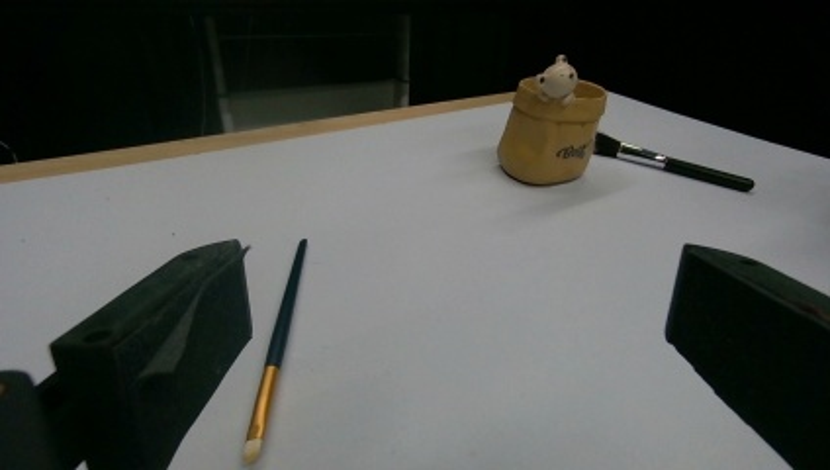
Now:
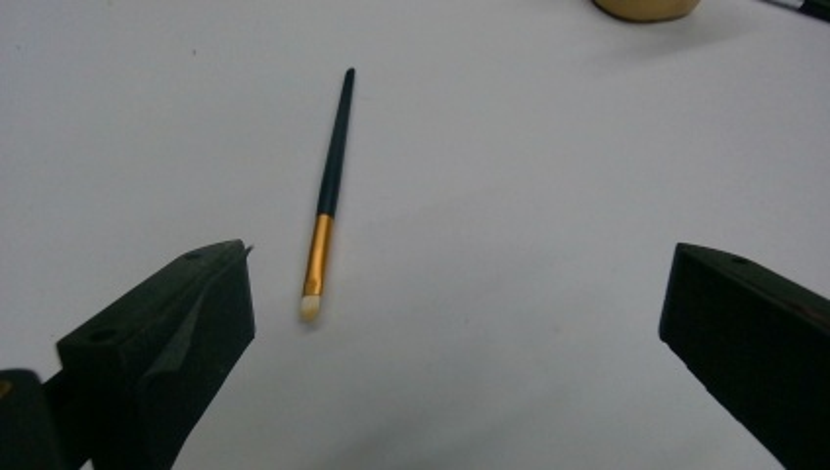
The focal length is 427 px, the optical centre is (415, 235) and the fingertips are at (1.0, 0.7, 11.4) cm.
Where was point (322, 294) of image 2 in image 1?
[263, 437]
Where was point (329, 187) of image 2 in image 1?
[277, 340]
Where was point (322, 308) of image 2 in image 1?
[262, 451]
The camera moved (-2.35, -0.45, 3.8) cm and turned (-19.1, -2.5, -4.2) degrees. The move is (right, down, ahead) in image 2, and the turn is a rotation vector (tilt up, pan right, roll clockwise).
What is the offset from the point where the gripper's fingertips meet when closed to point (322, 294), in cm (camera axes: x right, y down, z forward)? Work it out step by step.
In image 1: (263, 437)
Lens distortion: small
Corrected for the turn = (263, 437) rotated by (19.1, 2.5, 4.2) degrees = (288, 271)
Disparity in x = 288 - 322 = -34 px
Pixels from centre = 288 - 415 = -127 px
Depth = (focal length * move right - pixels from centre * move ahead) / disparity = (427 * (-2.35) - (-127) * 3.8) / (-34) = (-1003.45 - (-482.6)) / (-34) = -520.85 / (-34) = 15.3 cm
Right of the camera = (x - centre x) * depth / focal length = (322 - 415) * 15.3 / 427 = -3.3 cm
Down from the camera = (y - centre y) * depth / focal length = (294 - 235) * 15.3 / 427 = 2.1 cm
From the fingertips = (right, down, depth) - fingertips = (-3.3, 2.1, 15.3) - (1.0, 0.7, 11.4) = (-4.3, 1.4, 3.9) cm
If I closed now, would that point be between the fingertips? no
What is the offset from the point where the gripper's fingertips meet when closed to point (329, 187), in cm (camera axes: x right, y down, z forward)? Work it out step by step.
In image 1: (277, 340)
Lens distortion: small
Corrected for the turn = (277, 340) rotated by (19.1, 2.5, 4.2) degrees = (298, 186)
Disparity in x = 298 - 329 = -31 px
Pixels from centre = 298 - 415 = -117 px
Depth = (focal length * move right - pixels from centre * move ahead) / disparity = (427 * (-2.35) - (-117) * 3.8) / (-31) = (-1003.45 - (-444.6)) / (-31) = -558.85 / (-31) = 18.0 cm
Right of the camera = (x - centre x) * depth / focal length = (329 - 415) * 18.0 / 427 = -3.6 cm
Down from the camera = (y - centre y) * depth / focal length = (187 - 235) * 18.0 / 427 = -2.0 cm
From the fingertips = (right, down, depth) - fingertips = (-3.6, -2.0, 18.0) - (1.0, 0.7, 11.4) = (-4.6, -2.7, 6.6) cm
If I closed now, would that point be between the fingertips? no
